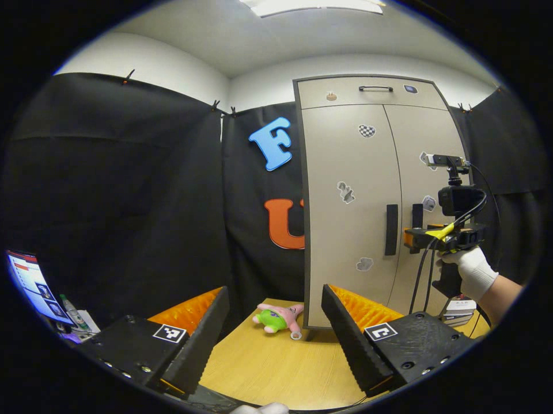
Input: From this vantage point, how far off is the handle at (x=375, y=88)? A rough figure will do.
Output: Depth: 17 inches.
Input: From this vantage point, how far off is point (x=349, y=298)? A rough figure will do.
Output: Depth: 5 inches.
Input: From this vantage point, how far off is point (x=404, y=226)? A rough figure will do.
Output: Depth: 17 inches.
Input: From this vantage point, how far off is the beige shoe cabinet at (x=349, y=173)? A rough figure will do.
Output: Depth: 19 inches.
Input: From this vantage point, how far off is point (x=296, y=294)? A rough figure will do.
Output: Depth: 41 inches.
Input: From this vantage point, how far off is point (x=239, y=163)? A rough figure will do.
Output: Depth: 44 inches.
